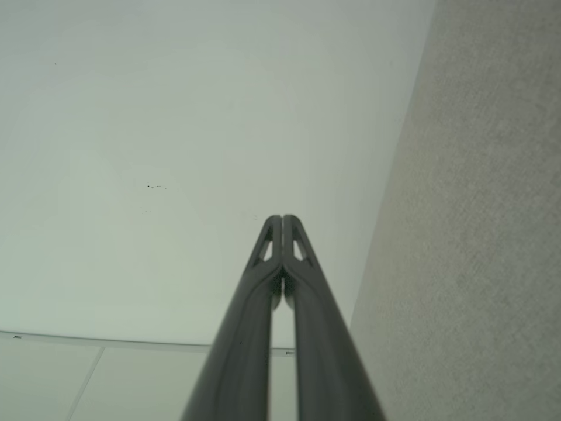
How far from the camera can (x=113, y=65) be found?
54.2 centimetres

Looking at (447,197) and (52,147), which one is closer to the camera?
(447,197)

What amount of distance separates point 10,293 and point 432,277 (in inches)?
48.49

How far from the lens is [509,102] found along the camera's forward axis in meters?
0.17

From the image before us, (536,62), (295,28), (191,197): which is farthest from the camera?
(191,197)

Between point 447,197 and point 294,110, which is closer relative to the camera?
point 447,197

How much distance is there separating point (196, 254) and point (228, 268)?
0.330 feet

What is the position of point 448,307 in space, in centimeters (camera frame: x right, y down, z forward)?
(13.6, 7.9, 22.9)

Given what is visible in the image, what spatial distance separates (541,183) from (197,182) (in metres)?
0.64

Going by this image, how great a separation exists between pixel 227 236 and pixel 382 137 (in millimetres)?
463

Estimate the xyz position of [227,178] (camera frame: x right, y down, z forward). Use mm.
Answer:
(-128, -78, 679)

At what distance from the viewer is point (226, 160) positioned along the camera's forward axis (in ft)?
2.14

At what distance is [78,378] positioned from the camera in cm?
79.6

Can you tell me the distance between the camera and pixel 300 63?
531 mm

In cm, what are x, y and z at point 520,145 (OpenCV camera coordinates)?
(13.9, -3.7, 16.0)

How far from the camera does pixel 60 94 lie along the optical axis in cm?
57.6

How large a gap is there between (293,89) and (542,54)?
0.46 metres

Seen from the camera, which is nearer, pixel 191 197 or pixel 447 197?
pixel 447 197

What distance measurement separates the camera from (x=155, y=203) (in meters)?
0.72

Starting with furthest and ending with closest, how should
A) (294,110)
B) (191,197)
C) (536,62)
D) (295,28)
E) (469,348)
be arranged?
(191,197) → (294,110) → (295,28) → (469,348) → (536,62)

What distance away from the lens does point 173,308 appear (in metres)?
0.87

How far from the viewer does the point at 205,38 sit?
1.671 ft

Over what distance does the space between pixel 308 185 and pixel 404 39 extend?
1.133 ft
